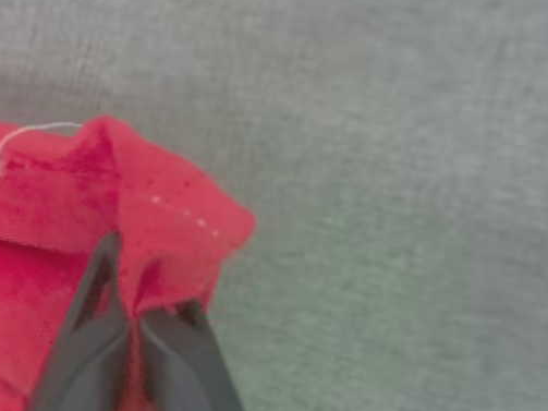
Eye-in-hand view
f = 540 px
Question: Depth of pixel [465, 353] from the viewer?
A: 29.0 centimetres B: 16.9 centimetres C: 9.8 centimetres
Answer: B

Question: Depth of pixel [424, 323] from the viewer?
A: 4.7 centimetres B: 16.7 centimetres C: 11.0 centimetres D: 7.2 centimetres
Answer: B

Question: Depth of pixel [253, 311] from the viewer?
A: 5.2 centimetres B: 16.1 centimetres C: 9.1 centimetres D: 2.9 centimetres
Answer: B

